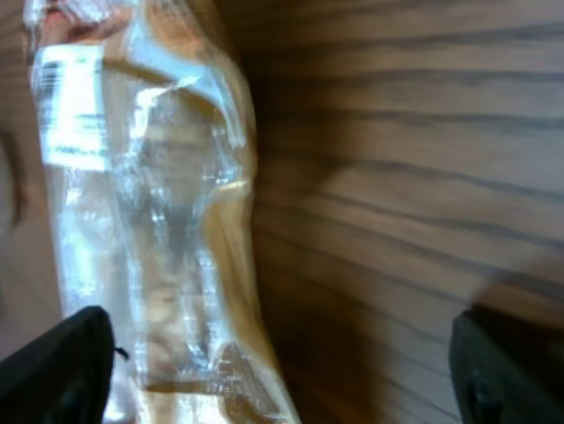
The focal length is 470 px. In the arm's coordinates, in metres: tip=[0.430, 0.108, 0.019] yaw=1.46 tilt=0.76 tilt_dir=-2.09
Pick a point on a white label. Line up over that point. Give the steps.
White label: at (68, 64)
Going straight down, the gripper lands at: (358, 291)
Offset right in the image ~ -0.087 m
Offset up in the image ~ 0.056 m
Image right, in the arm's axes = (cos(yaw), sin(yaw)) = (cos(1.46), sin(1.46)) = (0.111, 0.994)
Image up, in the arm's axes = (-sin(yaw), cos(yaw)) = (-0.994, 0.111)
Move = offset right * image right + offset up * image up = -0.087 * (0.111, 0.994) + 0.056 * (-0.994, 0.111) = (-0.065, -0.080) m
New position = tip + move = (0.430, 0.108) + (-0.065, -0.080) = (0.365, 0.028) m
Distance to move = sqrt((-0.065)**2 + (-0.080)**2) = 0.103 m
Lined up before moving (within 0.02 m)? 0.103 >= 0.02, so no
